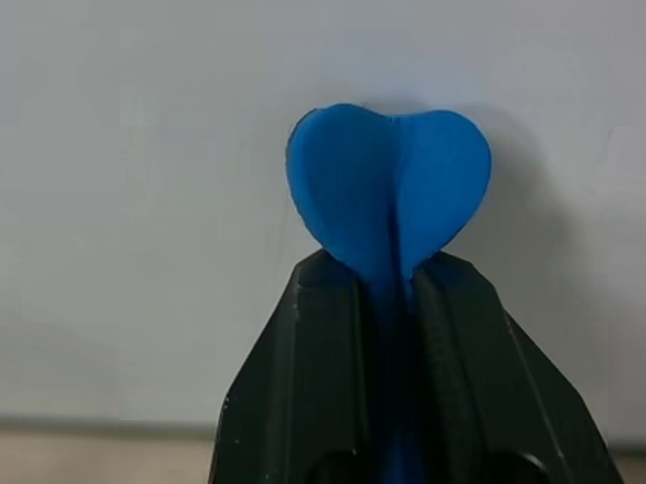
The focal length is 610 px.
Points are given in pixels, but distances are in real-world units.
Determine the distance from the point at column 533, row 377 to the point at column 182, row 107. Reply in plain English.

Straight-line distance, the point at column 533, row 377 to the point at column 182, row 107: 6.7 centimetres.

From the camera, how far is the point at column 391, row 2? Reply in plain English.

The camera depth at the point at column 391, row 2 is 8.8 centimetres.

Depth reading at the point at column 182, row 107? Reply in plain English.

The point at column 182, row 107 has a depth from the camera of 9.9 centimetres.

Who's closer to the camera, the point at column 477, row 426 or the point at column 425, row 55? Reply in plain English.

Comparing the point at column 477, row 426 and the point at column 425, row 55, the smaller distance from the camera belongs to the point at column 477, row 426.

What's the z-distance of the point at column 533, row 377 from the camera? Reply in plain English.

The range from the camera to the point at column 533, row 377 is 6.8 centimetres.

how far between the point at column 391, row 2 and the point at column 400, row 16
Reply in plain English.

The point at column 391, row 2 and the point at column 400, row 16 sit about 0.3 centimetres from each other.

Less than 16 centimetres from the camera: is that where the point at column 481, row 196 is?

Yes.

